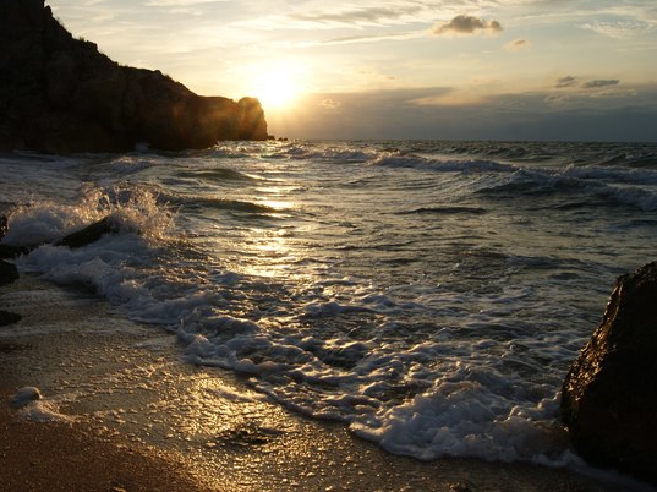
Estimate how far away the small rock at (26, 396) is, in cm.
383.8
